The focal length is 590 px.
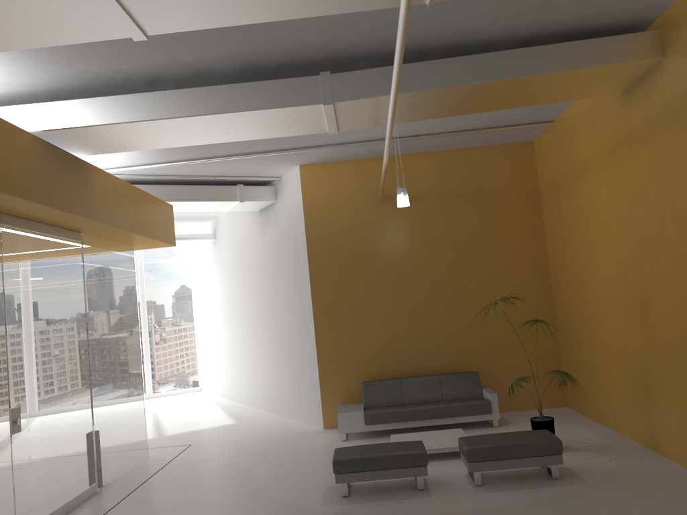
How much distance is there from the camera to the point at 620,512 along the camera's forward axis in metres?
5.15

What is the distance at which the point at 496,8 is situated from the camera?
528cm

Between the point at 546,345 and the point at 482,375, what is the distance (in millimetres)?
1172

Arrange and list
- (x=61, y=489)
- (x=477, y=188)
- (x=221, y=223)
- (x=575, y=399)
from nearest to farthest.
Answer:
(x=61, y=489) → (x=575, y=399) → (x=477, y=188) → (x=221, y=223)

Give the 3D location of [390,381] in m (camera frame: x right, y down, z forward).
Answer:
(0.76, 2.00, 9.58)

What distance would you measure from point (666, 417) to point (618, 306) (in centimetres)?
148

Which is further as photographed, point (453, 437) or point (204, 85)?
point (453, 437)

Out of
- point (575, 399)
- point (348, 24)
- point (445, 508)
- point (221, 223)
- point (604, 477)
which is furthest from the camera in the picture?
point (221, 223)

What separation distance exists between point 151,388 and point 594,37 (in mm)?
14215

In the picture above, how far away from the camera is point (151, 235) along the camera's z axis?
8897 millimetres

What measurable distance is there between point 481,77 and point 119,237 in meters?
5.39

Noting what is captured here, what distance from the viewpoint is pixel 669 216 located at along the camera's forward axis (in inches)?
236

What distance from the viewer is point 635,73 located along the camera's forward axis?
6111mm

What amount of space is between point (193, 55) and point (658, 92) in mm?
4588

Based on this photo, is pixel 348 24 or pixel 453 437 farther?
pixel 453 437

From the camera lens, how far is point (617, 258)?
729 centimetres

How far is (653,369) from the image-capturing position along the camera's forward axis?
6.65 metres

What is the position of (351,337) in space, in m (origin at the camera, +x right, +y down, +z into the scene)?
(0.13, 1.35, 10.03)

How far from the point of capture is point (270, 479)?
727 centimetres

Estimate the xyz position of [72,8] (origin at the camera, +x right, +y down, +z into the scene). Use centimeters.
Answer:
(-177, -162, 388)

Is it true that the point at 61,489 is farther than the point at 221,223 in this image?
No

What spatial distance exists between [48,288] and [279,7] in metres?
4.48

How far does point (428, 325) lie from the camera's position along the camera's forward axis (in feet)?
32.8
